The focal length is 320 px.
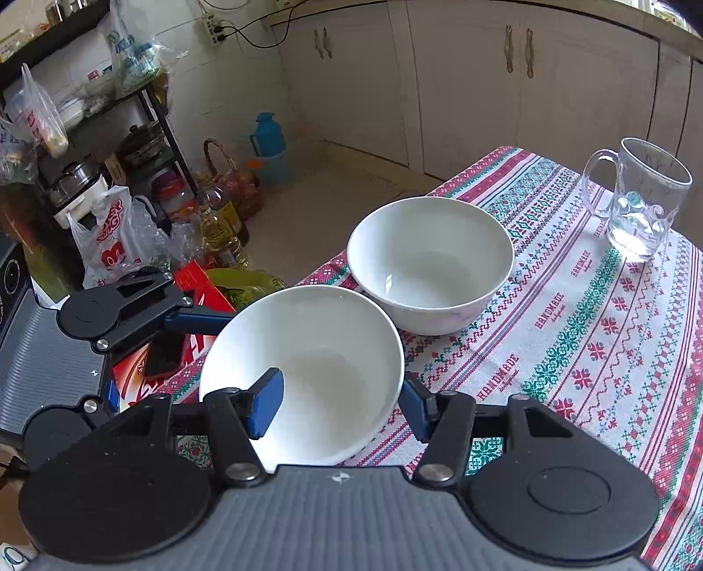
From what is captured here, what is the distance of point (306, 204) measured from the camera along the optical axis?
4.492 ft

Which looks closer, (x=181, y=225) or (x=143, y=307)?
(x=143, y=307)

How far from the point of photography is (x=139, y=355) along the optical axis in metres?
0.439

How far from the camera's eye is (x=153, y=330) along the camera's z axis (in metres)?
0.168

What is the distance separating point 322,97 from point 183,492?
5.282 ft

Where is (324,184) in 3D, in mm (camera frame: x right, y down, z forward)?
(-72, -543, 1443)

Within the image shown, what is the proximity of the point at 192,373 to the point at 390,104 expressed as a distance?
3.897ft

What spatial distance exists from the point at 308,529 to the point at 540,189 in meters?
0.382

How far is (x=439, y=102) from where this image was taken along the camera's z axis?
0.892m

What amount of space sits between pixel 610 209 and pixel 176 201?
53.46 inches

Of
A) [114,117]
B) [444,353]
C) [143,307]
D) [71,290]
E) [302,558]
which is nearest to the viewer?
[302,558]

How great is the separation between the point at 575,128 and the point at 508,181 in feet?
1.903

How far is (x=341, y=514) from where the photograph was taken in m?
0.044

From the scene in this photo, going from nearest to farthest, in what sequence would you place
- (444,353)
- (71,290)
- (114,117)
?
(444,353), (71,290), (114,117)

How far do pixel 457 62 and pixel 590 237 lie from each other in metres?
0.813

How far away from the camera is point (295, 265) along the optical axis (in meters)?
1.143

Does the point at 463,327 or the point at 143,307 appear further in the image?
the point at 463,327

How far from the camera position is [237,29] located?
3.445ft

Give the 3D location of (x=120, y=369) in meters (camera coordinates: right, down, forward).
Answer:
(-0.354, 0.108, 0.434)

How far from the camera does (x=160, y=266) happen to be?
97.2 cm

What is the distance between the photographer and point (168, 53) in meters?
0.707

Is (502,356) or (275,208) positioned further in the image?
(275,208)

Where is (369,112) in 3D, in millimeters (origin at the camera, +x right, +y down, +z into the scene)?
(119, -775, 1172)
